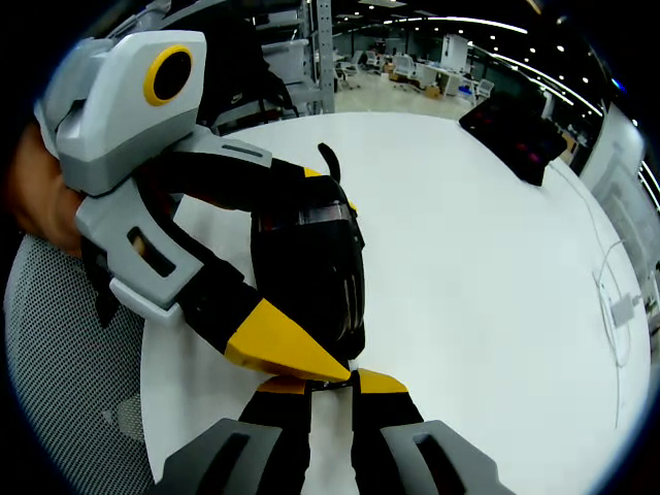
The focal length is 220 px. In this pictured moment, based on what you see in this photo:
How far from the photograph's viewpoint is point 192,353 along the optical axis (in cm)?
13.5

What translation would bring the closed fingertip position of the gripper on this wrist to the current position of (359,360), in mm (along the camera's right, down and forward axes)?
(14, 3, 8)

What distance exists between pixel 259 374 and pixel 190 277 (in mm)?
94

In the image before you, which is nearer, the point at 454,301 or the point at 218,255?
the point at 454,301

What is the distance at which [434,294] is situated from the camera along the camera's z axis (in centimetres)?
15.7

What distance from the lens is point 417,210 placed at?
0.204m

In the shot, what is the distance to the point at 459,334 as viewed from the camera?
138mm

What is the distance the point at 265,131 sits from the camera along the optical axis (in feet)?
1.138

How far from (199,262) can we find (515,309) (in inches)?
9.08

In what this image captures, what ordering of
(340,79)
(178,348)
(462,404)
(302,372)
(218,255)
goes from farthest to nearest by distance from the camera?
(340,79) > (218,255) > (178,348) > (462,404) > (302,372)

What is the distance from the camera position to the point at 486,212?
20.5cm

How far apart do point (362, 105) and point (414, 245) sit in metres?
2.724

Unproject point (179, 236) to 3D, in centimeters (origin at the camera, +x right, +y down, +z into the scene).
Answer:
(-6.4, -1.1, 7.5)

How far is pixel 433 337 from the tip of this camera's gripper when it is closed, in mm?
70

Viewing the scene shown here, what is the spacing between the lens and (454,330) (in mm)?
140

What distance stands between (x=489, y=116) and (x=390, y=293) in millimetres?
467

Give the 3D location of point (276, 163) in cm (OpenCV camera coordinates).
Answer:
(-3.8, -6.7, 13.4)

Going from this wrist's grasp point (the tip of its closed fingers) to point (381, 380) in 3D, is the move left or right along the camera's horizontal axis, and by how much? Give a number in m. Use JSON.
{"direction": "right", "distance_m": 0.018}

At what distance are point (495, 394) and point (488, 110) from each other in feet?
1.696

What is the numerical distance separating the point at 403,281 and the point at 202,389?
0.578 feet

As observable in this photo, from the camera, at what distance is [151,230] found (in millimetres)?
68

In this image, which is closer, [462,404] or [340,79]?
[462,404]

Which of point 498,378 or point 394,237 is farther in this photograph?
point 394,237

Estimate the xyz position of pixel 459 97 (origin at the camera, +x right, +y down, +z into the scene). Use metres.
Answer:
(2.331, -3.037, 2.647)

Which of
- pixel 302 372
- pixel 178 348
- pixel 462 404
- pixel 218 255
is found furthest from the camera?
pixel 218 255

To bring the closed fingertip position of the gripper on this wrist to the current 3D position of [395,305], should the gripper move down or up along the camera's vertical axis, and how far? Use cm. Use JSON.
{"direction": "up", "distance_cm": 3.0}

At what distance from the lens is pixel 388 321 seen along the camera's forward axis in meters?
0.148
